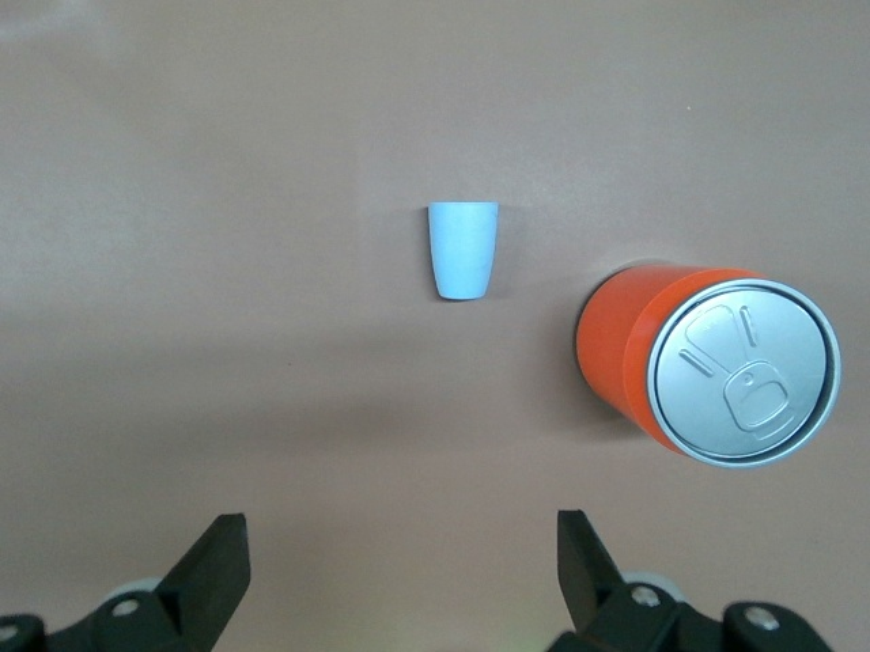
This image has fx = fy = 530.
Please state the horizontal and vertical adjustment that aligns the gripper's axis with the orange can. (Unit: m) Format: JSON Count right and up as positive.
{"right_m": 0.249, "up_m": 0.001}
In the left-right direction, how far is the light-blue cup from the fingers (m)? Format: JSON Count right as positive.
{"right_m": 0.042}
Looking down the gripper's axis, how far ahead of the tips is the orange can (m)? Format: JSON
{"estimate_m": 0.278}
